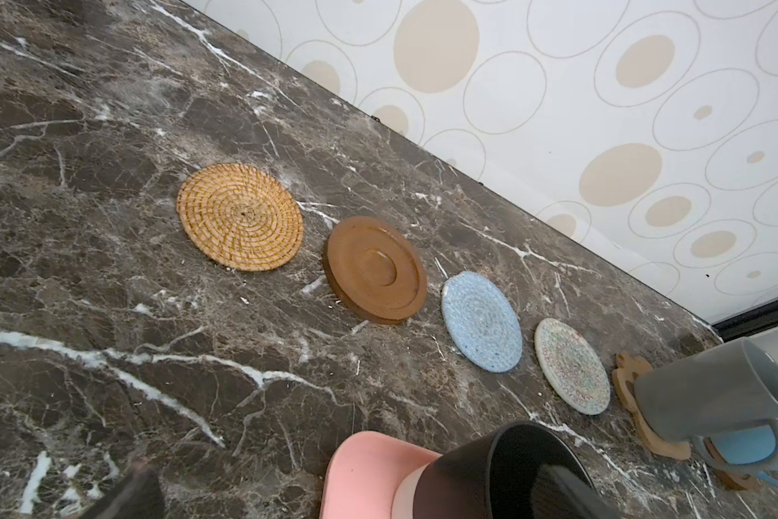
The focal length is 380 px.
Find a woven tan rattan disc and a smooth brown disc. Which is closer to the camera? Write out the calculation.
Woven tan rattan disc: at (242, 221), depth ≈ 32.2 cm
Smooth brown disc: at (377, 277), depth ≈ 36.0 cm
Comparison: 32.2 < 36.0
Answer: woven tan rattan disc
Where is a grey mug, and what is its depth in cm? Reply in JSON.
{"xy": [726, 390], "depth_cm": 38.2}
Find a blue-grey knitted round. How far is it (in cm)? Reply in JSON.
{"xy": [479, 314], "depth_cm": 40.0}
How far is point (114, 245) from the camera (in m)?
0.27
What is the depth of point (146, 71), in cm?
36.2
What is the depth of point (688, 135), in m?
0.51
